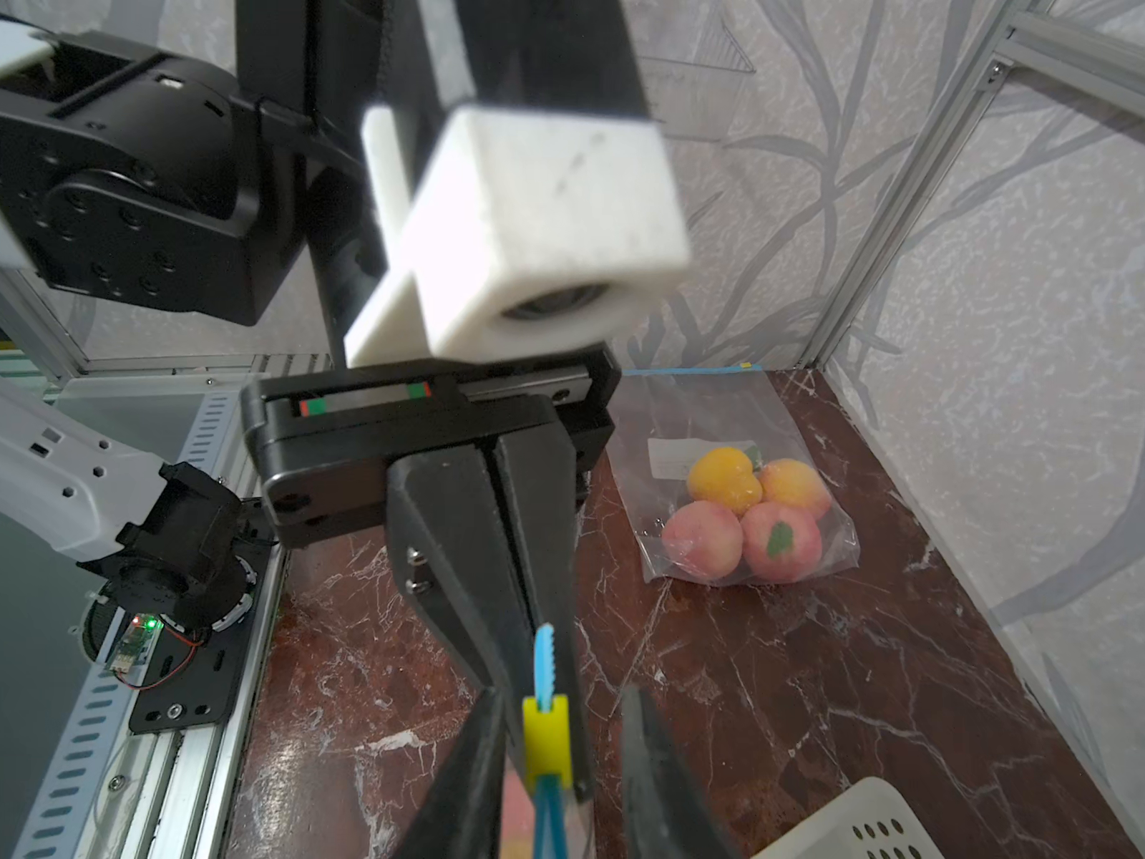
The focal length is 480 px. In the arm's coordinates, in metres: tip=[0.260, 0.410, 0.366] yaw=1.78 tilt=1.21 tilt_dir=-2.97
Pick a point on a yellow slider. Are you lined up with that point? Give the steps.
Yellow slider: at (548, 736)
Spot straight below the gripper: (563, 708)
Error right in the picture ≈ -0.003 m
Error up in the picture ≈ -0.005 m
Picture right, in the arm's axes = (cos(yaw), sin(yaw)) = (cos(1.78), sin(1.78)) = (-0.208, 0.978)
Picture up, in the arm's axes = (-sin(yaw), cos(yaw)) = (-0.978, -0.208)
Move = error right × picture right + error up × picture up = -0.003 × (-0.208, 0.978) + (-0.005) × (-0.978, -0.208) = (0.006, -0.002) m
Target = tip + move = (0.260, 0.410) + (0.006, -0.002) = (0.266, 0.408) m
Length of the move = √(0.006² + (-0.002)²) = 0.006 m
Lined up (within 0.02 m)? 0.006 < 0.02, so yes
